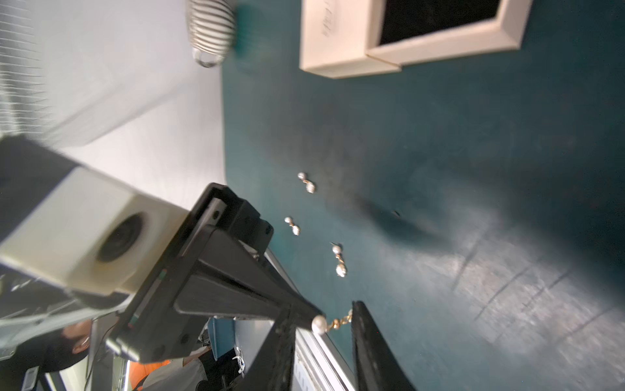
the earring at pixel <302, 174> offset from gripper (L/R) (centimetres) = left by 1.9
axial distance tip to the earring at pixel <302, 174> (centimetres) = 19.6
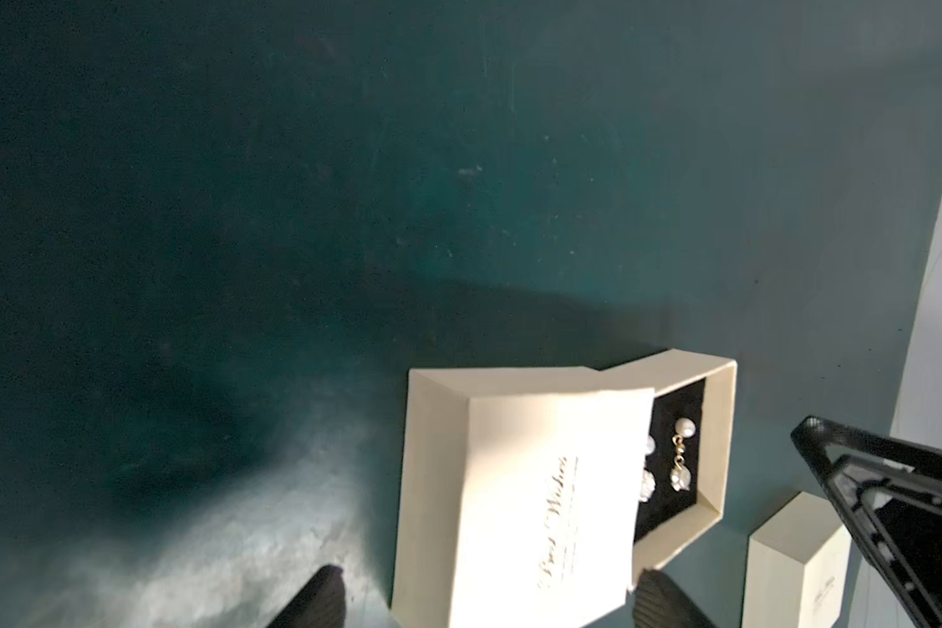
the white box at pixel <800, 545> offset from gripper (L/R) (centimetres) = right by 21.2
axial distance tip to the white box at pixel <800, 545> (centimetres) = 14.3
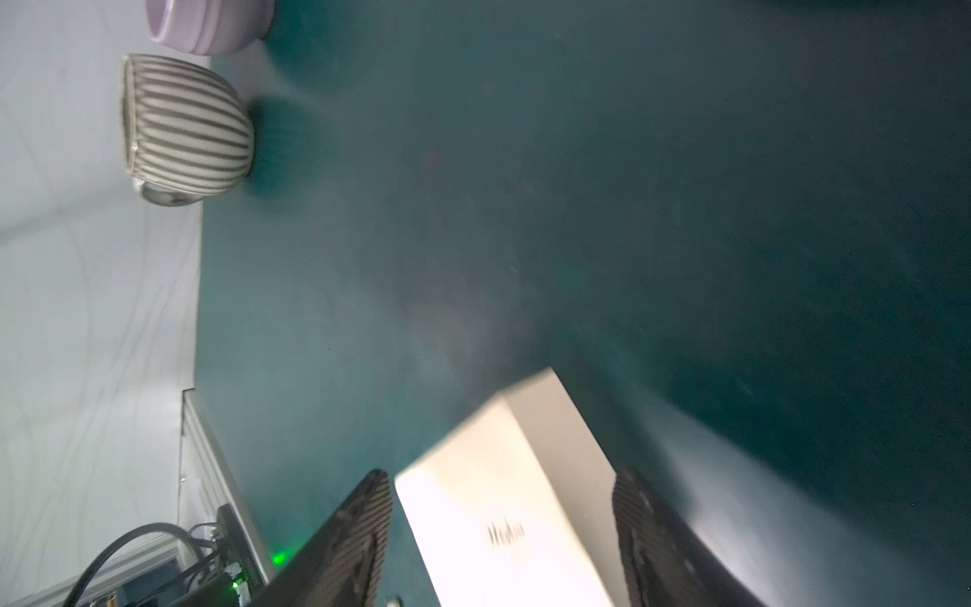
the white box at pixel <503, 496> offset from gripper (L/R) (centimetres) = right by 0.3
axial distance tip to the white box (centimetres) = 0.7
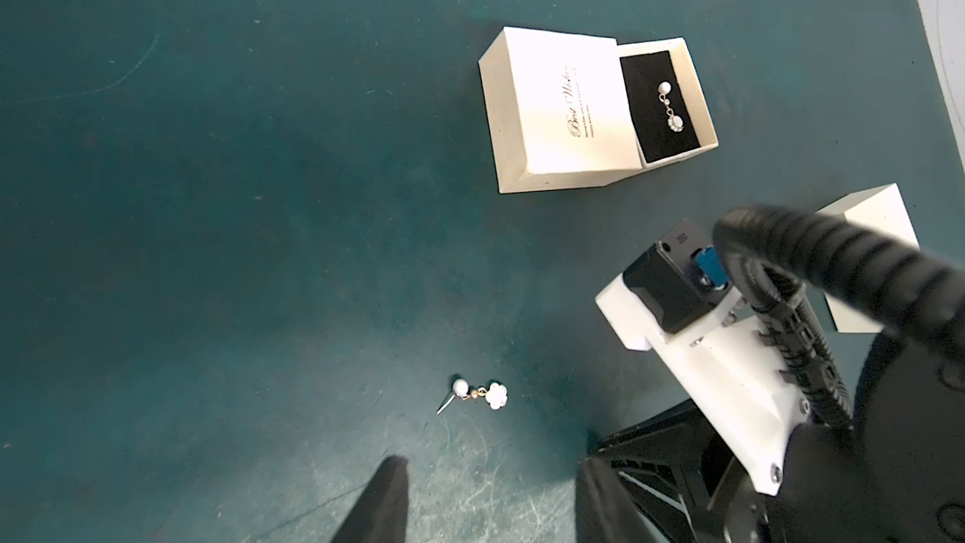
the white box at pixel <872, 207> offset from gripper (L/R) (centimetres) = right by 30.5
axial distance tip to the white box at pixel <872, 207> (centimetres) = 27.1
